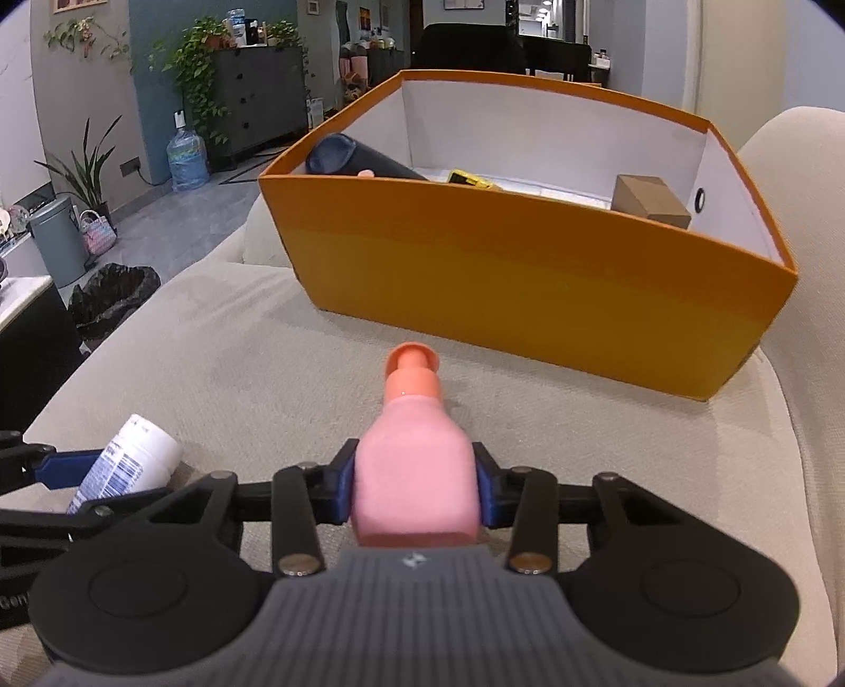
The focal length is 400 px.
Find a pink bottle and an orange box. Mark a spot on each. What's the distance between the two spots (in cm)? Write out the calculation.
Pink bottle: pixel (415, 494), depth ~ 10.3 cm
Orange box: pixel (532, 270), depth ~ 18.9 cm
Gap across the image ~ 9.9 cm
Depth gap = 18.9 - 10.3 = 8.6 cm
Straight-line distance = sqrt(gap across the image**2 + depth gap**2) = sqrt(9.9**2 + 8.6**2) = 13.1 cm
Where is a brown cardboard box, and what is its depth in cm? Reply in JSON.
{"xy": [640, 196], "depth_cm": 24.5}
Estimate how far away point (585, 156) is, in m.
0.312
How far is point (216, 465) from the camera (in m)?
0.188
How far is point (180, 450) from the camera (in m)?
0.167
